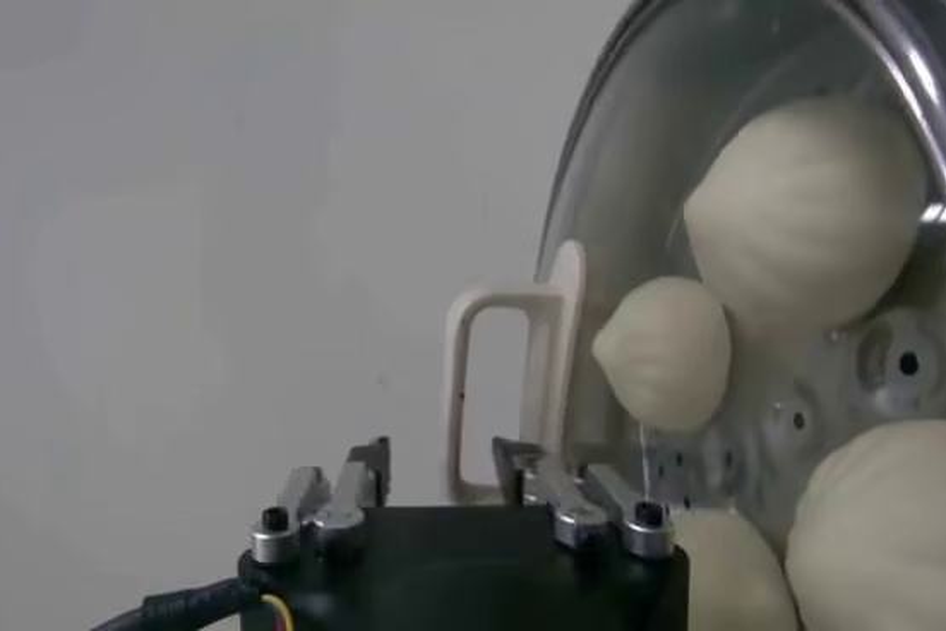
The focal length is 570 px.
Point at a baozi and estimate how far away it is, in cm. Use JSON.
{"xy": [662, 338], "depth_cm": 26.1}
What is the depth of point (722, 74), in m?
0.23
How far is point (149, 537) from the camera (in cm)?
56.3
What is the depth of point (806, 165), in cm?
16.8
